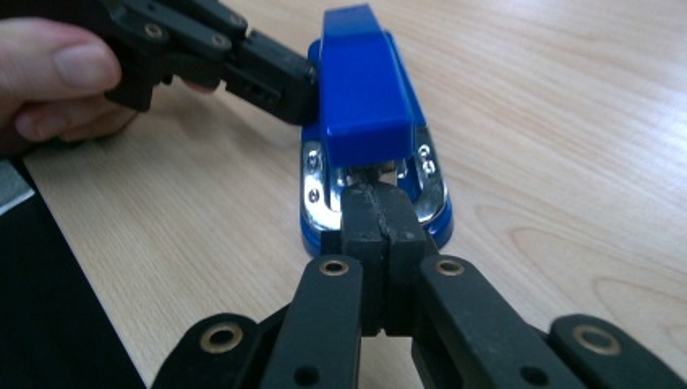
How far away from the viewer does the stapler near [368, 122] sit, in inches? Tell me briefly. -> From the viewpoint of this photo, the stapler near [368, 122] is 3.6 in away.
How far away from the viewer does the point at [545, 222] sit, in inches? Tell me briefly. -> From the viewpoint of this photo, the point at [545, 222] is 5.2 in away.
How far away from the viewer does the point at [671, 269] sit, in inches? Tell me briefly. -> From the viewpoint of this photo, the point at [671, 269] is 4.6 in away.
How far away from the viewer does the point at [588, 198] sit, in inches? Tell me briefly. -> From the viewpoint of this photo, the point at [588, 198] is 5.3 in away.
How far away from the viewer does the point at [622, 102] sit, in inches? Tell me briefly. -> From the viewpoint of this photo, the point at [622, 102] is 6.3 in away.
